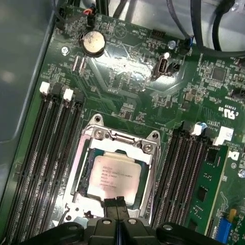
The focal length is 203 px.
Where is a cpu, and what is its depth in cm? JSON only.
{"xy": [112, 176], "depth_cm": 17.9}
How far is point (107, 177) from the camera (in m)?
0.179
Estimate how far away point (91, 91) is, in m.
0.188
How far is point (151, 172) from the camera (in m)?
0.186
